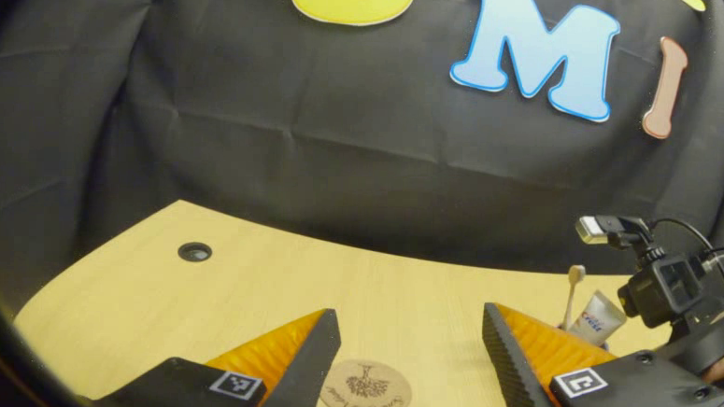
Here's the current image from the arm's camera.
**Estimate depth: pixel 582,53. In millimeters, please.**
Estimated at 421 mm.

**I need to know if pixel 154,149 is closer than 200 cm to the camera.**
yes

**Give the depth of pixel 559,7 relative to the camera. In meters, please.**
Its depth is about 0.400 m.

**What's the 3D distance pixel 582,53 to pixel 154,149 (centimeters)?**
They're about 106.1 cm apart.

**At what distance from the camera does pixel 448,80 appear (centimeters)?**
It's about 52.8 cm away.

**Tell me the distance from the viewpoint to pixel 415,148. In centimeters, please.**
I'd say 57.9 cm.

